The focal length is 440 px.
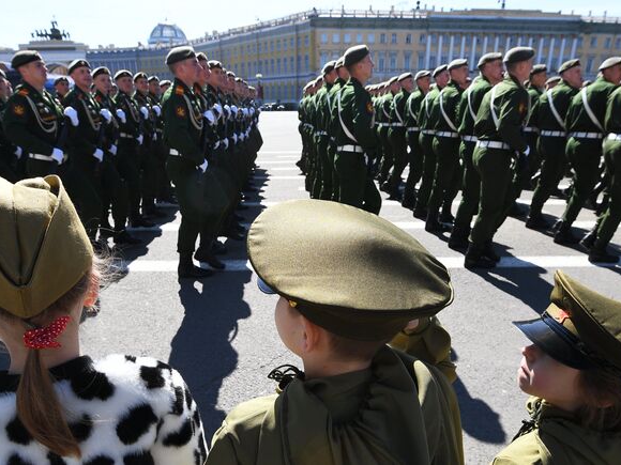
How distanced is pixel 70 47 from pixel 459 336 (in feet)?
281

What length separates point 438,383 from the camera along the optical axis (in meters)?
1.18

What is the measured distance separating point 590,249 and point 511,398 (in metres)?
3.76

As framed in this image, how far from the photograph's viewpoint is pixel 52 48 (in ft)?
232

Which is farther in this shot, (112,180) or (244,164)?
(244,164)

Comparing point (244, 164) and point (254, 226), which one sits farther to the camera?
point (244, 164)

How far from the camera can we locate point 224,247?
5.94 m

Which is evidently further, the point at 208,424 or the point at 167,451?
the point at 208,424

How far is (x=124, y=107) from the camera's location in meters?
7.10

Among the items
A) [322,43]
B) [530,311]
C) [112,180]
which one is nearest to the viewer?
[530,311]

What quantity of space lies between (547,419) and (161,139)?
8.06m

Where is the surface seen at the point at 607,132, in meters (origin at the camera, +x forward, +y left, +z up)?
(5.25, -3.50, 1.19)

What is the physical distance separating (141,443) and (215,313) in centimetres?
299

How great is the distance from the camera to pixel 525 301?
168 inches

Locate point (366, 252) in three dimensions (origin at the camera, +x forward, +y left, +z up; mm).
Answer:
(926, -117, -43)

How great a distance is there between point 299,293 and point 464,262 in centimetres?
473

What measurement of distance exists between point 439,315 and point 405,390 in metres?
3.22

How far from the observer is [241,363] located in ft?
10.7

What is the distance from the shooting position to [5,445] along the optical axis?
3.22 feet

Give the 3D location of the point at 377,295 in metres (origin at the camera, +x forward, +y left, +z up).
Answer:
(0.87, -0.13, -0.12)

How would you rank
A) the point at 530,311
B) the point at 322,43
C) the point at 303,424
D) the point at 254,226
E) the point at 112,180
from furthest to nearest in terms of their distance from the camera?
the point at 322,43, the point at 112,180, the point at 530,311, the point at 254,226, the point at 303,424

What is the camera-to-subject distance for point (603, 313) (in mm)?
1191

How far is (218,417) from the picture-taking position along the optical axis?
2.70 m
